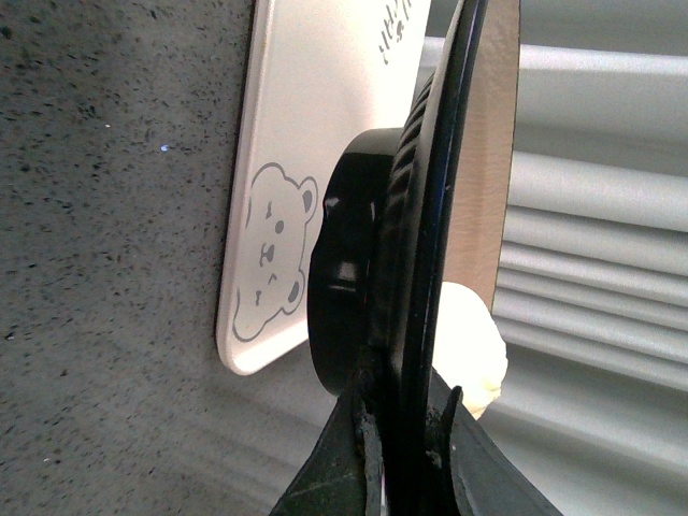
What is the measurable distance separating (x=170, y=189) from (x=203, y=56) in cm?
6.1

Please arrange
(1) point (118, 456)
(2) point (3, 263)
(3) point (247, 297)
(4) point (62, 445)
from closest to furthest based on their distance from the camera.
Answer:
1. (2) point (3, 263)
2. (4) point (62, 445)
3. (1) point (118, 456)
4. (3) point (247, 297)

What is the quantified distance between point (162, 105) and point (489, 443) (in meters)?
0.17

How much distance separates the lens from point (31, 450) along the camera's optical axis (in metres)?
0.15

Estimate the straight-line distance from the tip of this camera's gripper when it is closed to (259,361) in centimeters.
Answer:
18.7

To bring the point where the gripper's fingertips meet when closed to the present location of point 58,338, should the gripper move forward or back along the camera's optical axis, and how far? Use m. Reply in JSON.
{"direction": "forward", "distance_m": 0.051}

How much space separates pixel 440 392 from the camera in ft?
0.26

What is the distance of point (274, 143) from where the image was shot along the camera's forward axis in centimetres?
25.0

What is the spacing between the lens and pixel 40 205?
0.444 feet

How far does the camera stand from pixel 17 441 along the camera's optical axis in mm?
145

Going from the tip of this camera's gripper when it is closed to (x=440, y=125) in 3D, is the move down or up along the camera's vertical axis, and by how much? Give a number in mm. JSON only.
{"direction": "up", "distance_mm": 46}

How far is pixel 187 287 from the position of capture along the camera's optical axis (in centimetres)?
21.2

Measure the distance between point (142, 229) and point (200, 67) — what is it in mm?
77

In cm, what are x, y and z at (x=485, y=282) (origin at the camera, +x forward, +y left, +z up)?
(24.0, -7.9, -1.1)

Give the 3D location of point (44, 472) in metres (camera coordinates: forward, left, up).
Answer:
(0.157, 0.111, -0.078)

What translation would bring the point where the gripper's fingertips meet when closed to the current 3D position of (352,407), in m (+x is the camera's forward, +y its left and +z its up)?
(-0.025, 0.007, -0.003)

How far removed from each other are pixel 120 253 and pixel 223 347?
91 mm

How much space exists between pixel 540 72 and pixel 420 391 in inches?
17.81

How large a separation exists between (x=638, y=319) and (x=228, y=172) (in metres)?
0.43

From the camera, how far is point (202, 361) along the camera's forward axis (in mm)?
237

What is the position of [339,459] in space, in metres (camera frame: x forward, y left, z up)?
(0.065, 0.001, -0.030)

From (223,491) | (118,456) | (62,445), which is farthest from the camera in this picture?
(223,491)

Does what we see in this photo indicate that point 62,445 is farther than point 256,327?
No

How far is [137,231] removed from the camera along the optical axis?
6.86 inches

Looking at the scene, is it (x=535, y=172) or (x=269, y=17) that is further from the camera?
(x=535, y=172)

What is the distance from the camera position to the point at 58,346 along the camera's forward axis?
15.2 cm

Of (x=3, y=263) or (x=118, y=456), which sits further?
(x=118, y=456)
